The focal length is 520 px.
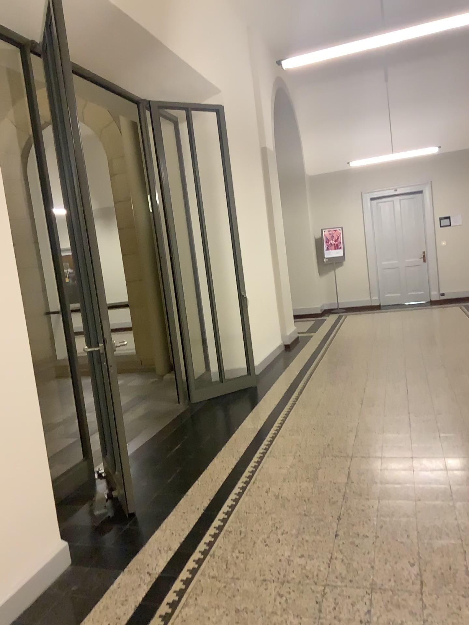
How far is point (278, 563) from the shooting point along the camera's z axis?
8.16ft

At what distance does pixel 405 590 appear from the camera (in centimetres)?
220

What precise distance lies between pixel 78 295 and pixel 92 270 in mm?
178

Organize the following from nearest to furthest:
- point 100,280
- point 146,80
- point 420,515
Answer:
1. point 420,515
2. point 100,280
3. point 146,80

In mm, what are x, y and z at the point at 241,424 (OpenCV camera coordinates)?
(73, 1035, 4512)

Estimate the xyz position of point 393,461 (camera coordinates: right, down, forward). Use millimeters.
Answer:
(1061, 1035, 3451)

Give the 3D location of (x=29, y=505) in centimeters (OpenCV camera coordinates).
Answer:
(-98, 96, 250)

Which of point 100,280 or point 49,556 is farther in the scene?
point 100,280

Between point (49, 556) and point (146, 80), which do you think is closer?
point (49, 556)

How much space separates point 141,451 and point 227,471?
727 mm

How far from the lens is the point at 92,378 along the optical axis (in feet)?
11.3

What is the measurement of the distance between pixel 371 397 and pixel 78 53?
3833 millimetres

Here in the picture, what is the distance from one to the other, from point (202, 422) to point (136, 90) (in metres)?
3.08

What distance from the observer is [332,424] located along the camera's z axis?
4273 millimetres

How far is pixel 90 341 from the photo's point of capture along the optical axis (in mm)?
3234

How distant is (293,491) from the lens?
321 centimetres

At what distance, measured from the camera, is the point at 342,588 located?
7.43 ft

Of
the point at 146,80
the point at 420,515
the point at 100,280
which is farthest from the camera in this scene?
the point at 146,80

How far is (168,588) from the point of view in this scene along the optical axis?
240 centimetres

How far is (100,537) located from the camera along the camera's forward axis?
2920 millimetres

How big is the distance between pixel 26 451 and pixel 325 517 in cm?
160

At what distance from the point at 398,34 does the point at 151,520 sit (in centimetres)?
368

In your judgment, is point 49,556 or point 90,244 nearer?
point 49,556
